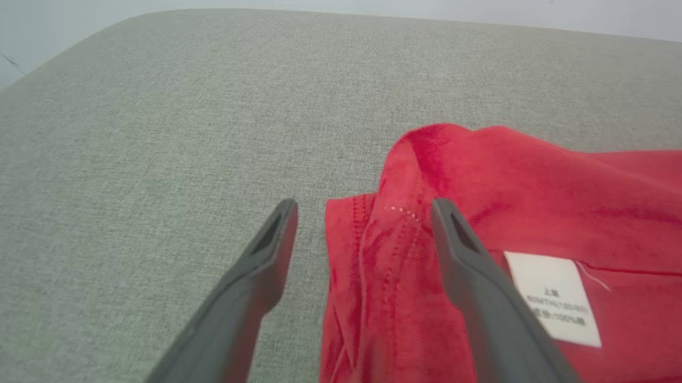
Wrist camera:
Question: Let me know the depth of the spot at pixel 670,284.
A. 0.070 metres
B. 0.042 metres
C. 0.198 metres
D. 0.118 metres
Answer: D.

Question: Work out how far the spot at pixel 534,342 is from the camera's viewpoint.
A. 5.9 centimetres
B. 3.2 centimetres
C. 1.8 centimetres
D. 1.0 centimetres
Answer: A.

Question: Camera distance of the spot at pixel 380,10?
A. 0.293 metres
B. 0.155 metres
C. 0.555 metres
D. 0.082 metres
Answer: C.

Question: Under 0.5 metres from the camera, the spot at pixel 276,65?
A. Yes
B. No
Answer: A.

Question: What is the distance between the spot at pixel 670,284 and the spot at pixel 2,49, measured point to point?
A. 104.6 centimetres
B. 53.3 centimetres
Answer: A.

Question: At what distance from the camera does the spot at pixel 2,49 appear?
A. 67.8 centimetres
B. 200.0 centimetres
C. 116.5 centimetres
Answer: A.

